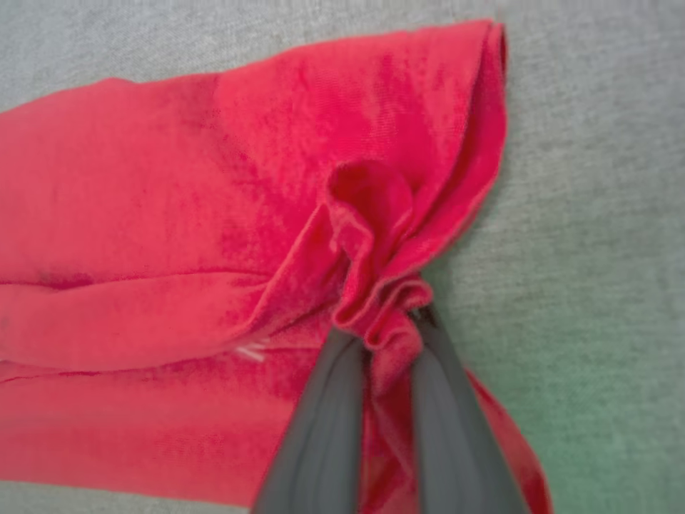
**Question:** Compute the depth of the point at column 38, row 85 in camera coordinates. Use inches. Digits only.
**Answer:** 6

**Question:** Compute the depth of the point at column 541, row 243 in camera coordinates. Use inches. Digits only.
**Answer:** 3

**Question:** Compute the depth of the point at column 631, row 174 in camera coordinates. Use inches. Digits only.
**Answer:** 3

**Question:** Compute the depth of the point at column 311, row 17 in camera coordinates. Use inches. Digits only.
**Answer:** 4

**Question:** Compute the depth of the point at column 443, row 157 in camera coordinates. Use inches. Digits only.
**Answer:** 4

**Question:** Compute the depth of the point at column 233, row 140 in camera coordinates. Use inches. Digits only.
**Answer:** 5

